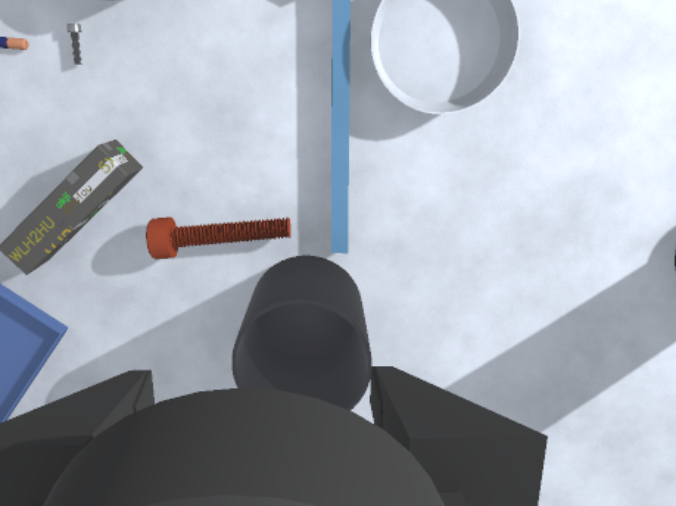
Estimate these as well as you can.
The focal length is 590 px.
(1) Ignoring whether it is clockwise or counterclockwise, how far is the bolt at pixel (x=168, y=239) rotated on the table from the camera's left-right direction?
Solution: 5 degrees
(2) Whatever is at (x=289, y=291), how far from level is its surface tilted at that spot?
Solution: 90 degrees
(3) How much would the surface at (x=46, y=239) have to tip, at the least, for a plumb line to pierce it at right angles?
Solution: 1 degree
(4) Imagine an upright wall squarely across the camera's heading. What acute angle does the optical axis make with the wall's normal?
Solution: 73 degrees
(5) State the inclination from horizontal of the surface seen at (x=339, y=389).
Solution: 90 degrees
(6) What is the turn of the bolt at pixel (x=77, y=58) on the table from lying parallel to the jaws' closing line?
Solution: 89 degrees
